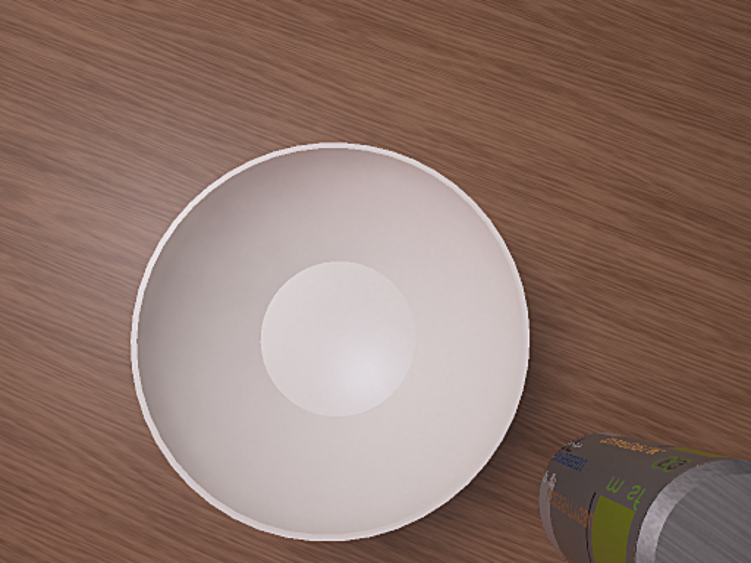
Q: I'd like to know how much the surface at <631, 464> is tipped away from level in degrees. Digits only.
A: 90
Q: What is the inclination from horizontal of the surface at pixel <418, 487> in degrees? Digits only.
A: 57
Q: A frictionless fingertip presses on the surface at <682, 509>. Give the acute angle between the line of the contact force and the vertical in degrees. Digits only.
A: 1
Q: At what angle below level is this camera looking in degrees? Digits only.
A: 78
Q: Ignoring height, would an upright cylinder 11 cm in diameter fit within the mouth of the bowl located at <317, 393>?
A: Yes
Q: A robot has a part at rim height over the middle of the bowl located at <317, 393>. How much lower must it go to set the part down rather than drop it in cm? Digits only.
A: 5
